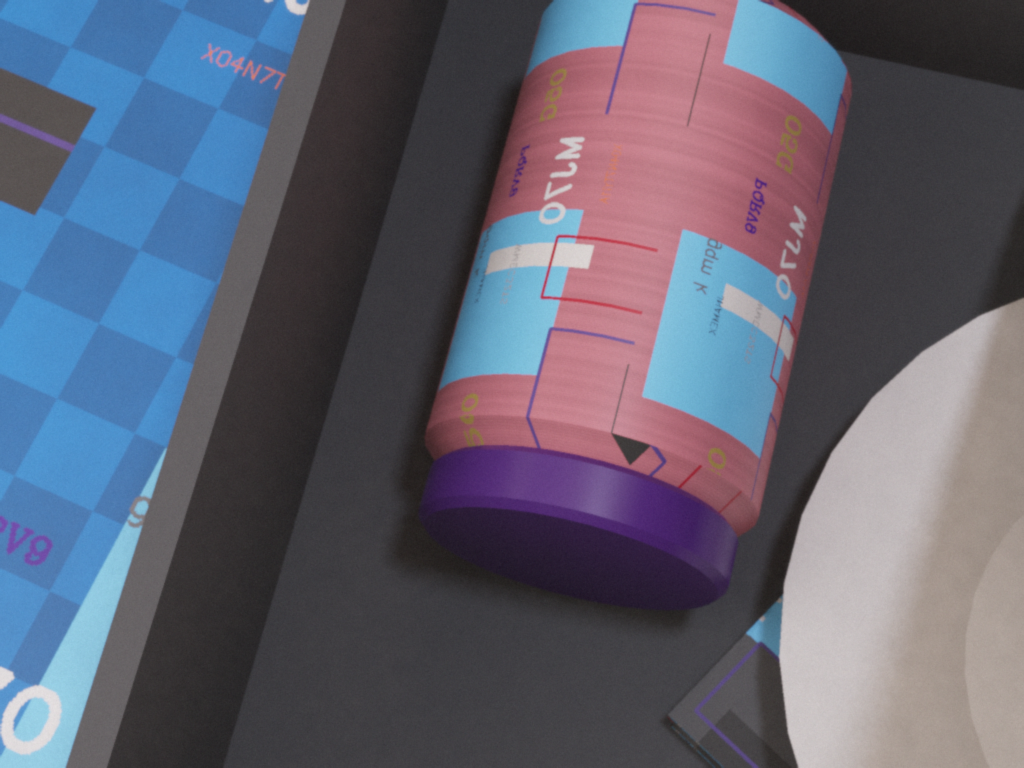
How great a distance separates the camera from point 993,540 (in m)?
0.518

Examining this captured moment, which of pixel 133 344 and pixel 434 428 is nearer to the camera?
pixel 434 428

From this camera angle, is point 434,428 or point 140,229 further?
point 140,229

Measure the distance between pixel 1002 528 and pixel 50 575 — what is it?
0.239m

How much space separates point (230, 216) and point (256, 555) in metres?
0.113

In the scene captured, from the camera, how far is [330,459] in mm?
545

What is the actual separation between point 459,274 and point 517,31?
0.074 metres

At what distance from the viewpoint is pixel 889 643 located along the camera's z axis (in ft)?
1.644

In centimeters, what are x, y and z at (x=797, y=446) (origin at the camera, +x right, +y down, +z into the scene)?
(7.3, 1.6, 54.4)

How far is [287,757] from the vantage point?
52.0 cm

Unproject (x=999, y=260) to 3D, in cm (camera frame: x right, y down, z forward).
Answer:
(12.9, -3.3, 56.1)

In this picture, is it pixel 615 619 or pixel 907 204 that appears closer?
pixel 615 619

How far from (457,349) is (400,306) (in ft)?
0.226

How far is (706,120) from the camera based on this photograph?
0.487 meters

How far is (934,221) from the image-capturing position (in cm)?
56.5

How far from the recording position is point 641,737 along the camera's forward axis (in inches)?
20.49

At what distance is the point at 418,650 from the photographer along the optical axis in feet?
1.733
